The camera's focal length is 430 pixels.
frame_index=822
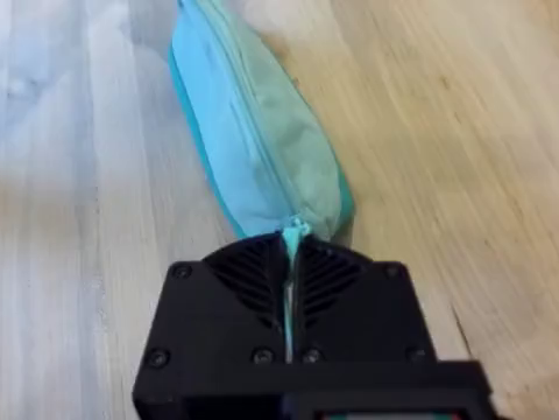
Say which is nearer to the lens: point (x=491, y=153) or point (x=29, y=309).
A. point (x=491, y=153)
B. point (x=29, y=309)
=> A. point (x=491, y=153)
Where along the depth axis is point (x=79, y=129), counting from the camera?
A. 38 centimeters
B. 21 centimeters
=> A. 38 centimeters
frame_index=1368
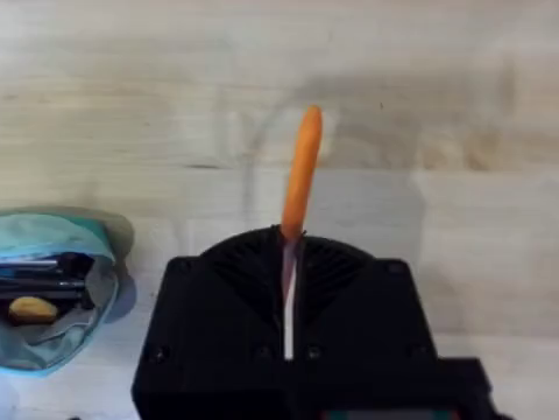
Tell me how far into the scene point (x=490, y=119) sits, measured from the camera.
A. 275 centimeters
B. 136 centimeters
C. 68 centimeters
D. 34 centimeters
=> D. 34 centimeters
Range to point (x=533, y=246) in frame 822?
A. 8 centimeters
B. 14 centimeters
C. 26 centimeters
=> C. 26 centimeters
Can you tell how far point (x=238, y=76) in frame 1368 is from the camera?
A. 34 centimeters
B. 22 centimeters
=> A. 34 centimeters
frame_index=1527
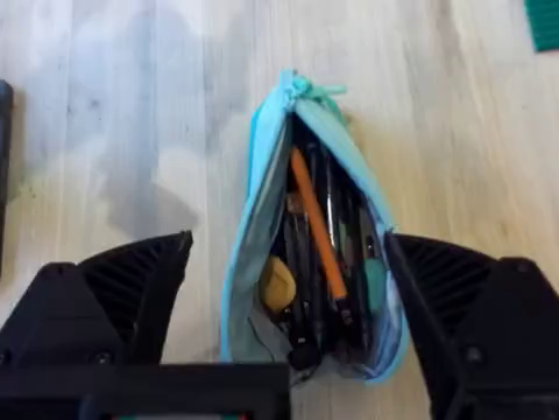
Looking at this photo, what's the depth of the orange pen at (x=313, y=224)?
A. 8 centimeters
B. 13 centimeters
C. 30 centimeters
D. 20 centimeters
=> C. 30 centimeters
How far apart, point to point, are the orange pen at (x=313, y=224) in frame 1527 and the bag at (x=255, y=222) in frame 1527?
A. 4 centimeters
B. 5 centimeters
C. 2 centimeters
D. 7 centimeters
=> B. 5 centimeters
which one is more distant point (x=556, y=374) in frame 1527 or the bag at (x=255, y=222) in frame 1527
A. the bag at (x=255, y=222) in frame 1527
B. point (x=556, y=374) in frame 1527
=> A. the bag at (x=255, y=222) in frame 1527
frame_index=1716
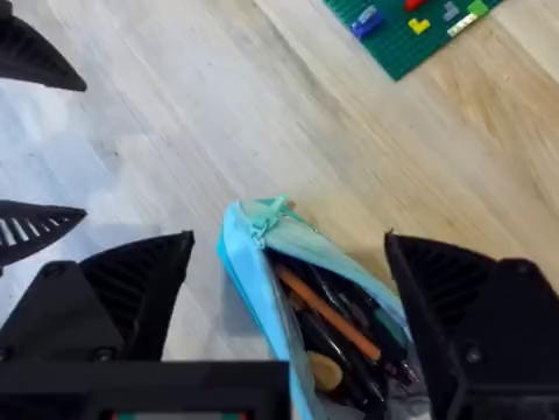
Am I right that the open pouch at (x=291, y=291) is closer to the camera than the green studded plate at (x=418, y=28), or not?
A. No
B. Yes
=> B. Yes
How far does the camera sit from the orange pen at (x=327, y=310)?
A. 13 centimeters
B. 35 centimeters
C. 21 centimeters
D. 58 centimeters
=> B. 35 centimeters
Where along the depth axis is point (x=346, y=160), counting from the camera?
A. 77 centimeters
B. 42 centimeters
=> B. 42 centimeters
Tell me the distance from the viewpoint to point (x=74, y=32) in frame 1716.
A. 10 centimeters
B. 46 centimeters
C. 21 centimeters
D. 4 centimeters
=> B. 46 centimeters
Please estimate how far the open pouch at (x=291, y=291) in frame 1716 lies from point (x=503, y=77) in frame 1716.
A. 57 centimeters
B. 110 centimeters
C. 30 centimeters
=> C. 30 centimeters
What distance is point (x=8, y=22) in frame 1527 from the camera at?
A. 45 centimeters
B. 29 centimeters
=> A. 45 centimeters
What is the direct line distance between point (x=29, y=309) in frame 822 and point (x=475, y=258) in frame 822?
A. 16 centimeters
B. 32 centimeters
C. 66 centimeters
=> B. 32 centimeters
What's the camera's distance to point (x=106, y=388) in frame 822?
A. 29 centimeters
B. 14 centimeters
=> A. 29 centimeters
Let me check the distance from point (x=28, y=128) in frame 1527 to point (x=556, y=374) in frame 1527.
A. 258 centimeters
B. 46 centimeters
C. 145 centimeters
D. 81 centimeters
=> B. 46 centimeters
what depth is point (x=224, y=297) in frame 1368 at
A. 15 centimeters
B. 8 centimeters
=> A. 15 centimeters
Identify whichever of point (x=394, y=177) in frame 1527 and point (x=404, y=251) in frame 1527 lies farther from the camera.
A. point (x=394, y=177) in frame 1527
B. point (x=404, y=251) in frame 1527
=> A. point (x=394, y=177) in frame 1527
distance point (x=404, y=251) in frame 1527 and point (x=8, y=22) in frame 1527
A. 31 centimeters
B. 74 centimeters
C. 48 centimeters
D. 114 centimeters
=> C. 48 centimeters
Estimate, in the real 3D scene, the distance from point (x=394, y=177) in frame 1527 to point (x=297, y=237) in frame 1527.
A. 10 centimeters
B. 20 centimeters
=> A. 10 centimeters
